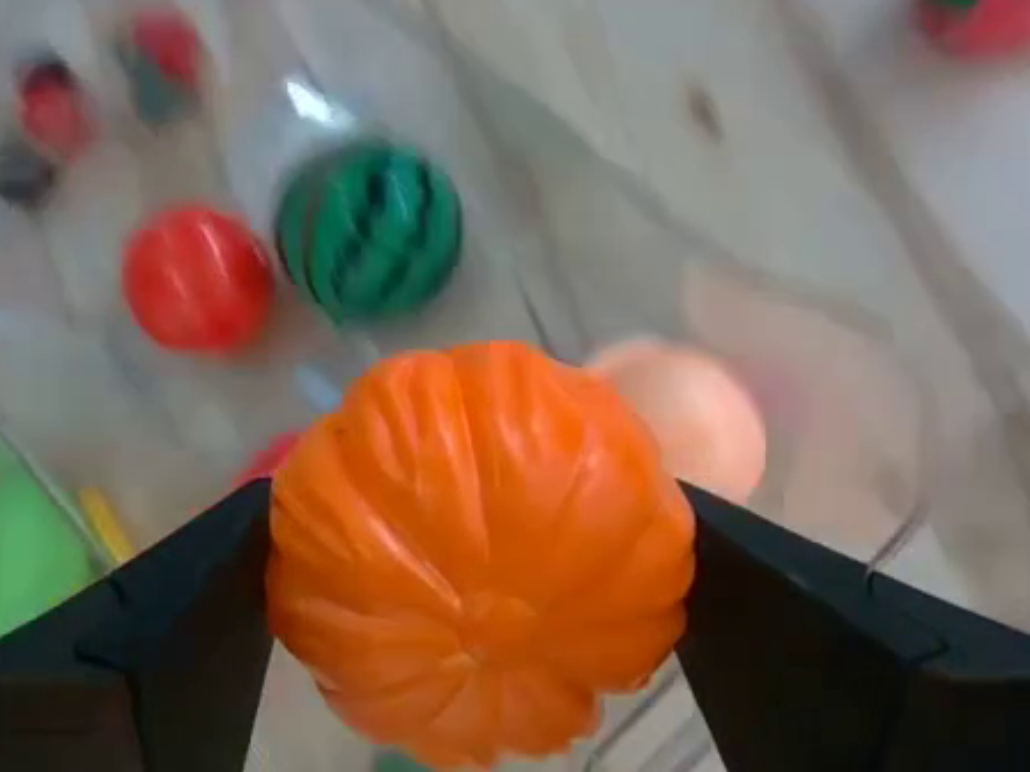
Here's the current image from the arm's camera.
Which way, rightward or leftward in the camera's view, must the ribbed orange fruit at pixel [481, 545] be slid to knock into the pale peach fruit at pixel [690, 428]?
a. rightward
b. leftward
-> a. rightward
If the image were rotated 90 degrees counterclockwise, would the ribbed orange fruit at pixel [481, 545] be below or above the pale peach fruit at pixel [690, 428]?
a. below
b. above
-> a. below
